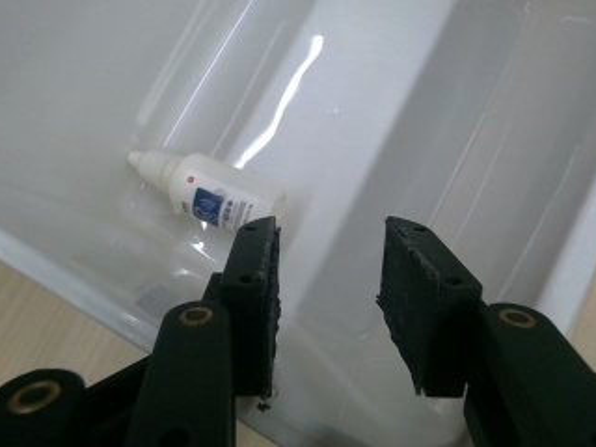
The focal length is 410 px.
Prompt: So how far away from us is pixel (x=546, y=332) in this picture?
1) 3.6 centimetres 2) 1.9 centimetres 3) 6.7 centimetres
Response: 3

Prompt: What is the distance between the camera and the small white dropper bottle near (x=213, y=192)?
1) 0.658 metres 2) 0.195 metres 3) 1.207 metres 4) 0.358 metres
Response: 2

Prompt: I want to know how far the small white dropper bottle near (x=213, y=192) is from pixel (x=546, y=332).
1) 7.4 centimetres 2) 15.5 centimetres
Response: 2

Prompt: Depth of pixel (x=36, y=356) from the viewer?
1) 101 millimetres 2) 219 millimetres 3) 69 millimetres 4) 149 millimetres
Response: 2

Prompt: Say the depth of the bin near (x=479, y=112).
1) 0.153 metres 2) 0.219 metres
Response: 2

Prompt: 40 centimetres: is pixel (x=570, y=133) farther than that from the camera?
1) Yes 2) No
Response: 2

